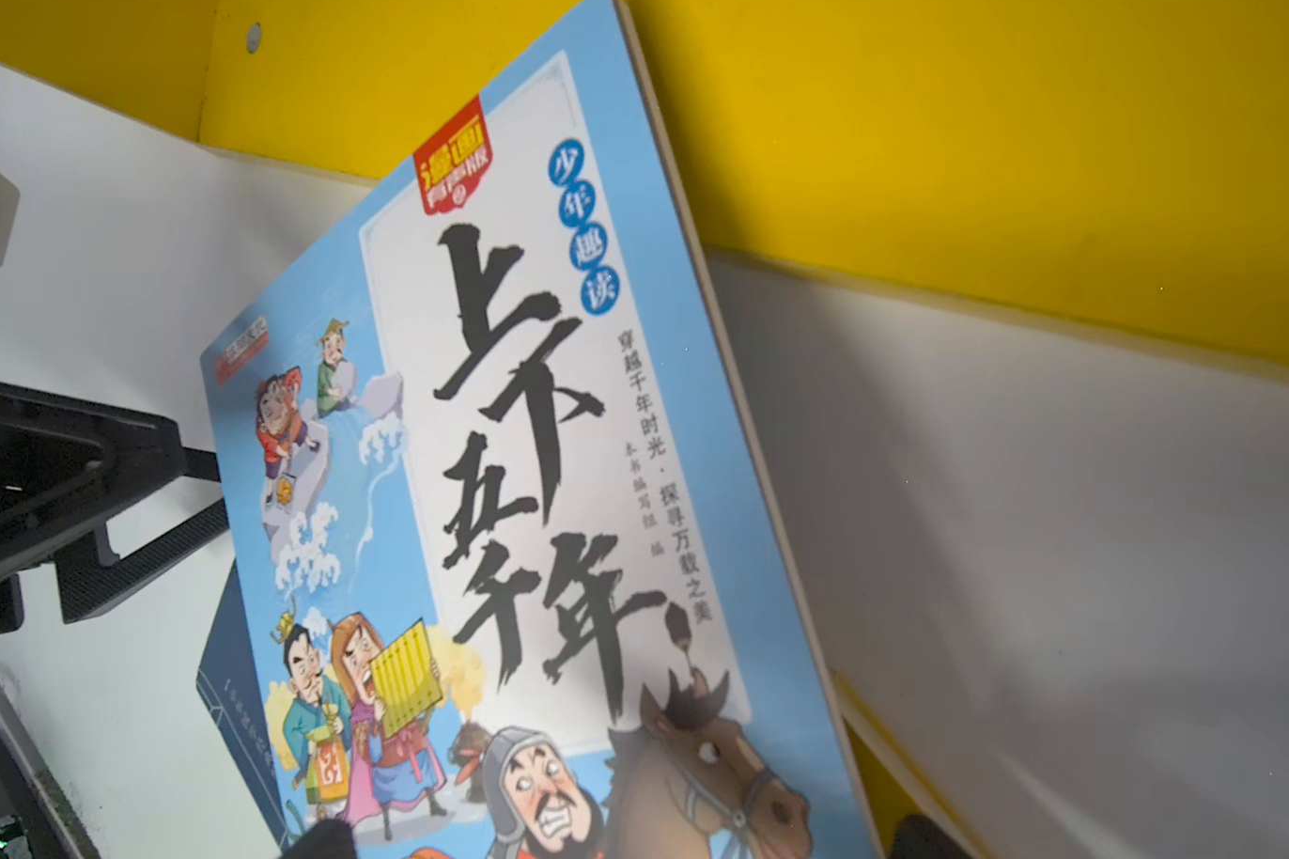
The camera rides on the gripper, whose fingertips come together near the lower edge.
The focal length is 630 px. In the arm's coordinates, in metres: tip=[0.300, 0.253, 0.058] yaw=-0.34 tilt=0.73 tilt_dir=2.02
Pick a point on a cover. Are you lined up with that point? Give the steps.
Cover: at (542, 691)
Going straight down, the gripper lands at: (687, 797)
Gap right in the image ≈ -0.033 m
Gap up in the image ≈ 0.014 m
Image right, in the arm's axes = (cos(yaw), sin(yaw)) = (cos(-0.34), sin(-0.34)) = (0.943, -0.333)
Image up, in the arm's axes = (-sin(yaw), cos(yaw)) = (0.333, 0.943)
Move = gap right · image right + gap up · image up = -0.033 · (0.943, -0.333) + 0.014 · (0.333, 0.943) = (-0.026, 0.024) m
New position = tip + move = (0.300, 0.253) + (-0.026, 0.024) = (0.274, 0.277) m
Length of the move = √((-0.026)² + 0.024²) = 0.035 m
Lined up (within 0.02 m)? 0.035 ≥ 0.02, so no
